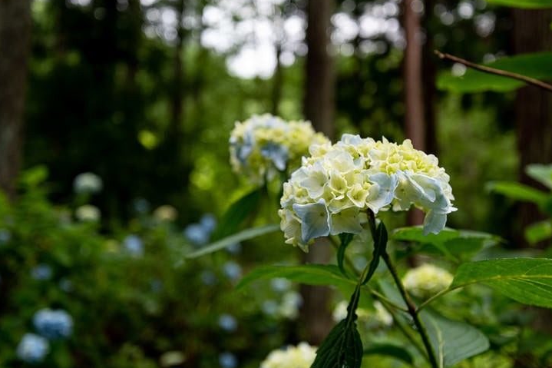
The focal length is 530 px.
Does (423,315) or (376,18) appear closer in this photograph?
(423,315)

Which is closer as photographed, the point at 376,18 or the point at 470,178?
the point at 376,18

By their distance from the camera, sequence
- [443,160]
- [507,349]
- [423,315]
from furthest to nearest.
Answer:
[443,160], [507,349], [423,315]

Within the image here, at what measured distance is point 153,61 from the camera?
7.86m

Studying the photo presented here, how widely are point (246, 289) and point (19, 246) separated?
2.22m

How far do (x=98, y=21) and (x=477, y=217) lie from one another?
792 cm

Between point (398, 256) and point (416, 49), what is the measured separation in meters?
2.69

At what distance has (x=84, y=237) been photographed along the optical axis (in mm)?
2876

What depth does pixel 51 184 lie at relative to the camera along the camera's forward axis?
19.4ft

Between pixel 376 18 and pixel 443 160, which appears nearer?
pixel 376 18

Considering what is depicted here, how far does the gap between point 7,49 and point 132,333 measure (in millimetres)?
3165

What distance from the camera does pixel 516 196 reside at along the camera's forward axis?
4.29 feet

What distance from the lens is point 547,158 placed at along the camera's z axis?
269 centimetres

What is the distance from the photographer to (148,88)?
25.6 feet

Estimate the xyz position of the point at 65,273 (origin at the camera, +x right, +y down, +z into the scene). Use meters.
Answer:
(-1.12, 0.48, 2.80)

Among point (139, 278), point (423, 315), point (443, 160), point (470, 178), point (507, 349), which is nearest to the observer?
point (423, 315)

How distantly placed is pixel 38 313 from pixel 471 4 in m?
6.55

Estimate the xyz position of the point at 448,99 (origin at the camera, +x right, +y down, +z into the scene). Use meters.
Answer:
(2.80, -1.37, 8.63)

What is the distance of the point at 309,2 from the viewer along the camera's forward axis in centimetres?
428

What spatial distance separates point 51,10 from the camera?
7.29 meters

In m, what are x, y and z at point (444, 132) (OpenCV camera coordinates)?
(4.37, -1.33, 13.74)

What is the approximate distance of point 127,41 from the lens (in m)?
7.19

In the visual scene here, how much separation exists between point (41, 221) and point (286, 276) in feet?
7.94
